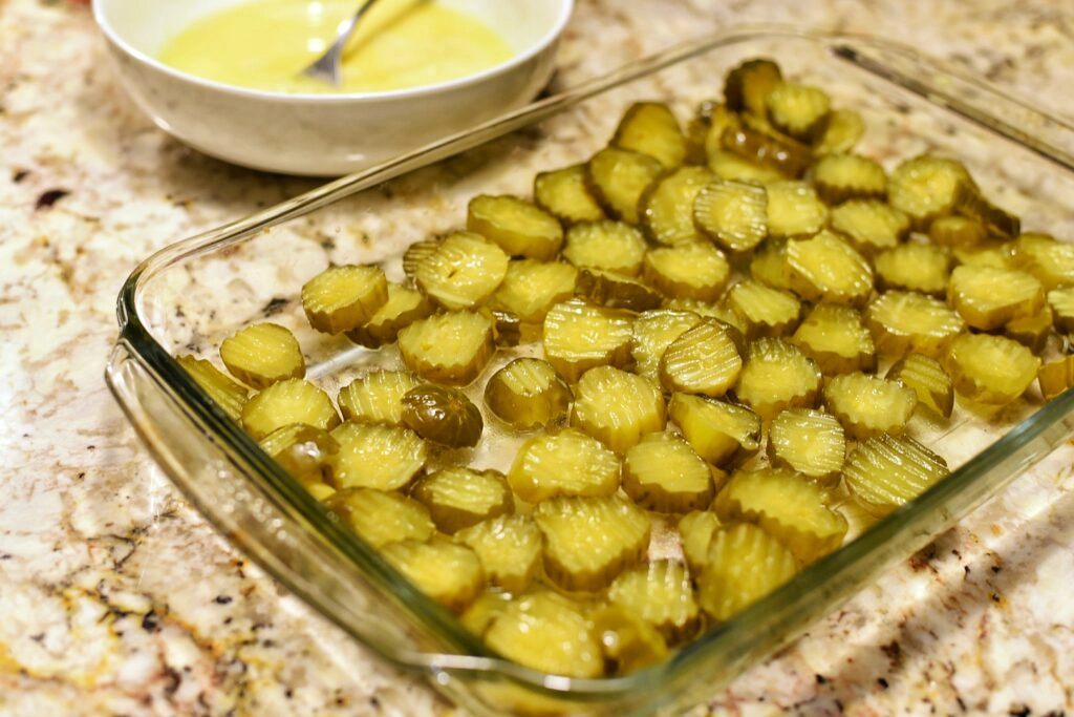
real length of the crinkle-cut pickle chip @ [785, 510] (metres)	0.029
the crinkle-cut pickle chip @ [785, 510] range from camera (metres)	0.397
